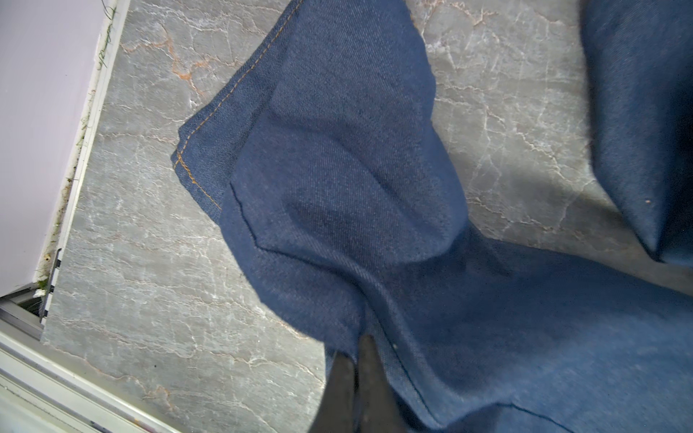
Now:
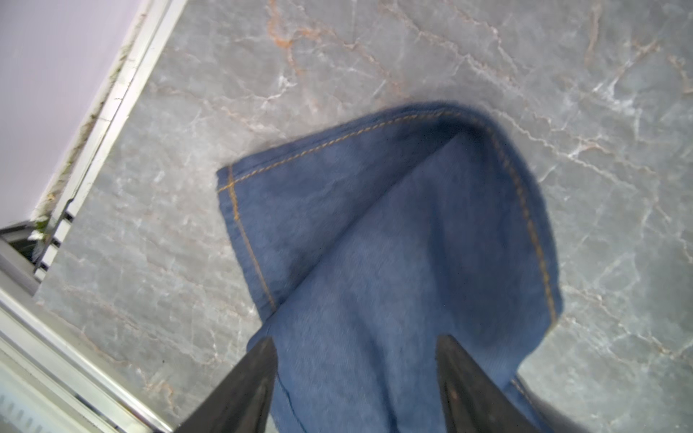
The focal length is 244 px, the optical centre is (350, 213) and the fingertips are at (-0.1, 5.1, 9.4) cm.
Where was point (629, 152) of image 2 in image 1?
[453, 78]
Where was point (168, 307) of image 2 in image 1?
[148, 314]
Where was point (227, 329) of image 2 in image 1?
[199, 319]
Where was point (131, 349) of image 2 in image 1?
[126, 363]
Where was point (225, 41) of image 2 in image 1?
[145, 87]
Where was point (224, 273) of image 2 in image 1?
[185, 269]
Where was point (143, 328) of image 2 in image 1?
[133, 340]
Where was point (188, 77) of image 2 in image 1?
[125, 121]
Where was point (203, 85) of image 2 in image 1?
[136, 124]
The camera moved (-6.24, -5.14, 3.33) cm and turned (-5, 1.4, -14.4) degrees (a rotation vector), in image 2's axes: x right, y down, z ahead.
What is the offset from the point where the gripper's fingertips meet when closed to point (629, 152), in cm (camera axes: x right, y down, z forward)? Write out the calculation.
In image 1: (453, 78)
Lens distortion: small
Corrected for the turn = (453, 78) rotated by (5, -1.4, 14.4) degrees = (485, 82)
Parallax in x = 485 - 629 = -144 px
Pixels from centre = 485 - 350 = 135 px
Depth = (focal length * move right - pixels from centre * move ahead) / parallax = (244 * (-6.24) - 135 * 3.33) / (-144) = (-1522.56 - 449.55) / (-144) = -1972.11 / (-144) = 13.7 cm
Right of the camera = (x - centre x) * depth / focal length = (629 - 350) * 13.7 / 244 = 15.7 cm
Down from the camera = (y - centre y) * depth / focal length = (152 - 213) * 13.7 / 244 = -3.4 cm
Offset = (right, down, depth) - fingertips = (15.7, -3.4, 13.7) - (-0.1, 5.1, 9.4) = (15.8, -8.5, 4.3) cm
Between the fingers? no
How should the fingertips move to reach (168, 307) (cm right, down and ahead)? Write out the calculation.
In image 1: (148, 314)
Lens distortion: small
Corrected for the turn = (148, 314) rotated by (5, -1.4, 14.4) degrees = (126, 239)
Parallax in y = 239 - 307 = -68 px
Pixels from centre = 239 - 213 = 26 px
Depth = (focal length * move down - pixels from centre * move ahead) / parallax = (244 * (-5.14) - 26 * 3.33) / (-68) = (-1254.16 - 86.58) / (-68) = -1340.74 / (-68) = 19.7 cm
Right of the camera ~ -14.8 cm
Down from the camera ~ 7.1 cm
Offset = (right, down, depth) - fingertips = (-14.8, 7.1, 19.7) - (-0.1, 5.1, 9.4) = (-14.7, 2.0, 10.3) cm
Between the fingers? no
